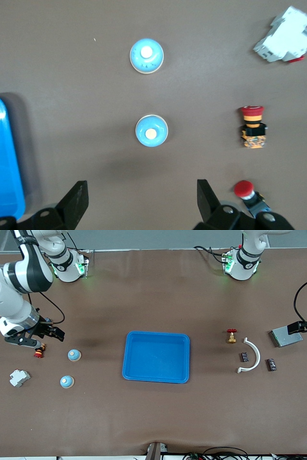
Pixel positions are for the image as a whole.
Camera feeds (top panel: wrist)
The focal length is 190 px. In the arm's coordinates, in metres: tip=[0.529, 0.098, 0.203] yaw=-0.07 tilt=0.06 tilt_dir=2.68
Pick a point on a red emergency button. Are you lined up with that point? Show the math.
Red emergency button: pixel (252, 127)
Spot straight below the gripper: (153, 140)
Offset right in the image ≈ 0.182 m
Offset up in the image ≈ 0.019 m
Image right, in the arm's axes = (cos(yaw), sin(yaw)) = (cos(-0.07), sin(-0.07)) = (0.998, -0.070)
Image up, in the arm's axes = (-sin(yaw), cos(yaw)) = (0.070, 0.998)
Move = offset right × image right + offset up × image up = 0.182 × (0.998, -0.070) + 0.019 × (0.070, 0.998) = (0.183, 0.006) m
New position = tip + move = (0.529, 0.098) + (0.183, 0.006) = (0.712, 0.104) m
Distance to move = √(0.183² + 0.006²) = 0.183 m
Lined up (within 0.02 m)? 0.183 ≥ 0.02, so no
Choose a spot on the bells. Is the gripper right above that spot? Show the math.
Bells: pixel (147, 55)
Spot straight below the gripper: (153, 140)
Offset right in the image ≈ -0.009 m
Offset up in the image ≈ 0.148 m
Image right, in the arm's axes = (cos(yaw), sin(yaw)) = (cos(-0.07), sin(-0.07)) = (0.998, -0.070)
Image up, in the arm's axes = (-sin(yaw), cos(yaw)) = (0.070, 0.998)
Move = offset right × image right + offset up × image up = -0.009 × (0.998, -0.070) + 0.148 × (0.070, 0.998) = (0.001, 0.148) m
New position = tip + move = (0.529, 0.098) + (0.001, 0.148) = (0.530, 0.246) m
Distance to move = √(0.001² + 0.148²) = 0.148 m
Lined up (within 0.02 m)? 0.148 ≥ 0.02, so no
